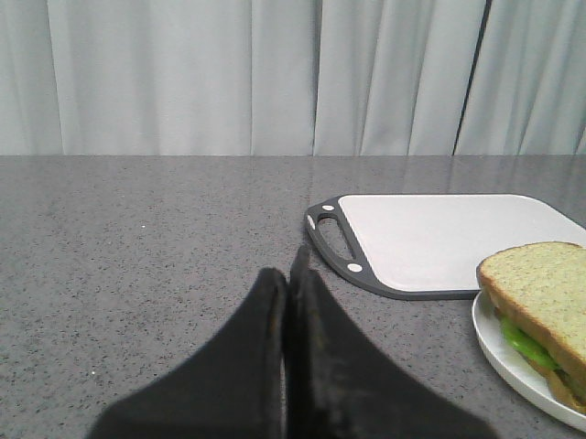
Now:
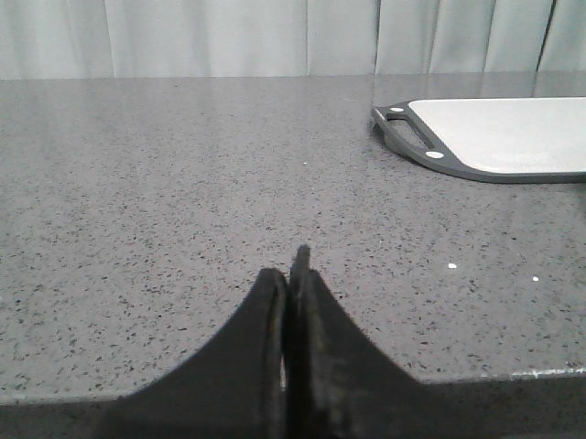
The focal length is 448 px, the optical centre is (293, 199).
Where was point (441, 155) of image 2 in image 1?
[360, 267]
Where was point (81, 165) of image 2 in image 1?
[33, 280]
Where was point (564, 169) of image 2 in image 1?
[457, 286]
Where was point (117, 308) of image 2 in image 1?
out of view
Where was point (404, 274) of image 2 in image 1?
hidden
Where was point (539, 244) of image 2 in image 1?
[428, 372]
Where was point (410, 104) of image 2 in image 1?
[340, 201]
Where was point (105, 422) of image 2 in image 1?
on the gripper
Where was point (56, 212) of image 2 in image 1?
[12, 343]
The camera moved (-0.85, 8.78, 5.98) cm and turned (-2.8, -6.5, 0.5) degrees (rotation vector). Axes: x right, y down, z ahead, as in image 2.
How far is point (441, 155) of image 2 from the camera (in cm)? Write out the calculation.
In image 1: (360, 267)
Lens distortion: small
With the camera's turn undone = (360, 267) rotated by (2.8, 6.5, -0.5) degrees = (413, 245)
Shift in y = 245 - 155 = 90 px
Pixels from centre = 245 - 199 = 46 px
Depth = (focal length × move down - pixels from centre × move ahead) / shift = (448 × 8.78 - 46 × 5.98) / 90 = (3933.44 - 275.08) / 90 = 3658.36 / 90 = 40.6 cm
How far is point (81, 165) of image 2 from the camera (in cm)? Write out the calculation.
In image 1: (33, 280)
Lens distortion: small
With the camera's turn undone = (33, 280) rotated by (2.8, 6.5, -0.5) degrees = (99, 256)
Shift in y = 256 - 165 = 91 px
Pixels from centre = 256 - 199 = 57 px
Depth = (focal length × move down - pixels from centre × move ahead) / shift = (448 × 8.78 - 57 × 5.98) / 91 = (3933.44 - 340.86) / 91 = 3592.58 / 91 = 39.5 cm
